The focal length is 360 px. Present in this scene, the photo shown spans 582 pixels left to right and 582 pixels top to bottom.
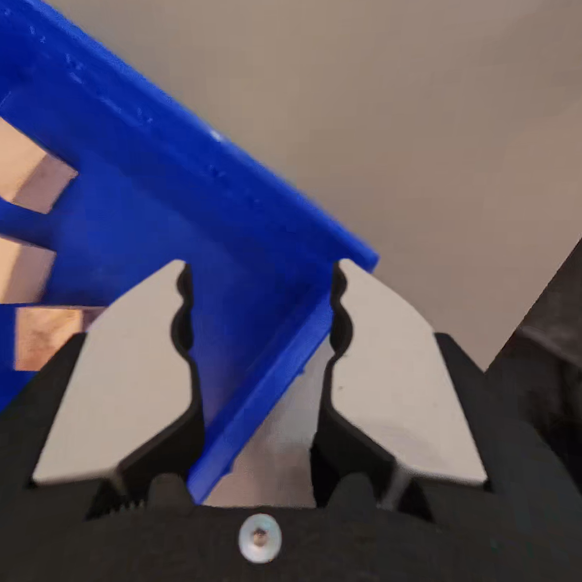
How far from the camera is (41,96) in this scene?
24.6 centimetres

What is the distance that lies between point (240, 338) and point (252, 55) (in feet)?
0.682

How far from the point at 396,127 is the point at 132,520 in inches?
11.22

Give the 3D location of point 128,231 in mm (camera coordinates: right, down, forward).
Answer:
(-119, -43, 251)

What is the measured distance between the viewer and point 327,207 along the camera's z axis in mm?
265

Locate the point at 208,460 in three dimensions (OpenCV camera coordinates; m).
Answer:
(-0.050, 0.100, 0.207)

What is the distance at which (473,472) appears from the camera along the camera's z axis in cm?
6.3

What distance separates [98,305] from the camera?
249 millimetres

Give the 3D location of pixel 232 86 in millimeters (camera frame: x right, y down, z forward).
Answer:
(-45, -150, 260)

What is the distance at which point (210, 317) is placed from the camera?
10.05 inches

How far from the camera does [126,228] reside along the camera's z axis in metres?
0.250

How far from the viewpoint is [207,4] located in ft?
0.847

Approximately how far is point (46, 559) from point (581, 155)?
363 millimetres

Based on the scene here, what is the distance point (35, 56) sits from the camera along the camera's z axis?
0.707 feet

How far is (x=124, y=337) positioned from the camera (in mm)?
86
